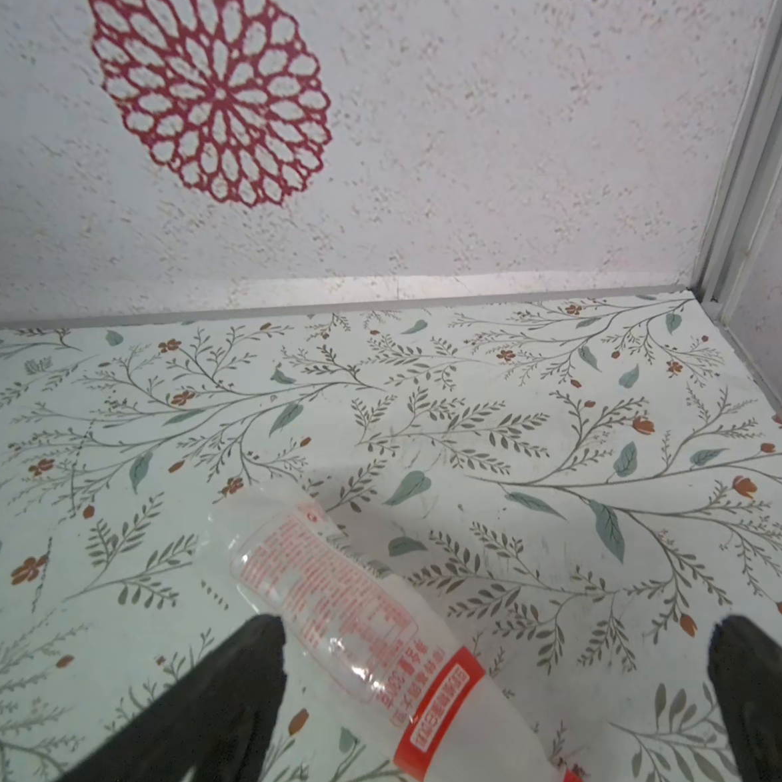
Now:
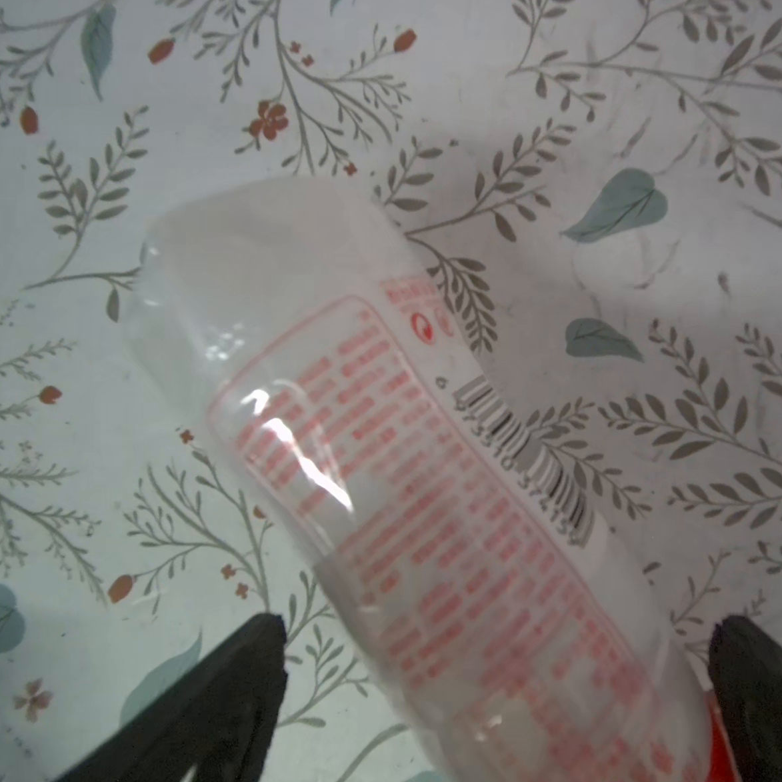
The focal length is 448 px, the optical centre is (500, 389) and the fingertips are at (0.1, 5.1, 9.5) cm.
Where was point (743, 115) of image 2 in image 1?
[458, 442]
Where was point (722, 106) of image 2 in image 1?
[449, 440]
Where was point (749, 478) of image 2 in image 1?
[486, 591]
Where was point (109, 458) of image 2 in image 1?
[100, 689]
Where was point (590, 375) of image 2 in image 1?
[402, 563]
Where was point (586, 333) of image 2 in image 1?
[398, 544]
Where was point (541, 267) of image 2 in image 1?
[374, 520]
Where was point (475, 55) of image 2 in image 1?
[339, 441]
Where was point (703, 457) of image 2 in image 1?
[461, 587]
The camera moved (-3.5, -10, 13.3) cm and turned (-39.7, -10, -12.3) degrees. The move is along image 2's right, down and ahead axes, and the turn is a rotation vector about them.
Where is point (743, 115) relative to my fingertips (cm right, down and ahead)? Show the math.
Same point in image 1: (458, 442)
Lens distortion: small
With the camera's turn undone = (458, 442) rotated by (39.7, 10, 12.3) degrees = (566, 97)
Parallax in x = 566 - 743 = -177 px
Pixels from centre = 566 - 500 = 66 px
Depth = (focal length * move right - pixels from centre * move ahead) / parallax = (448 * (-3.5) - 66 * 13.3) / (-177) = (-1568 - 877.8) / (-177) = -2445.8 / (-177) = 13.8 cm
Right of the camera ~ 7.5 cm
Down from the camera ~ -7.9 cm
Offset = (right, down, depth) - fingertips = (7.5, -7.9, 13.8) - (0.1, 5.1, 9.5) = (7.4, -13.0, 4.3) cm
Is that point where the fingertips would close? no
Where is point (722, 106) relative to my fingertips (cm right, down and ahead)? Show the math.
Same point in image 1: (449, 440)
Lens distortion: small
With the camera's turn undone = (449, 440) rotated by (39.7, 10, 12.3) degrees = (556, 92)
Parallax in x = 556 - 722 = -166 px
Pixels from centre = 556 - 500 = 56 px
Depth = (focal length * move right - pixels from centre * move ahead) / parallax = (448 * (-3.5) - 56 * 13.3) / (-166) = (-1568 - 744.8) / (-166) = -2312.8 / (-166) = 13.9 cm
Right of the camera ~ 6.9 cm
Down from the camera ~ -8.2 cm
Offset = (right, down, depth) - fingertips = (6.9, -8.2, 13.9) - (0.1, 5.1, 9.5) = (6.8, -13.3, 4.4) cm
Is that point where the fingertips would close? no
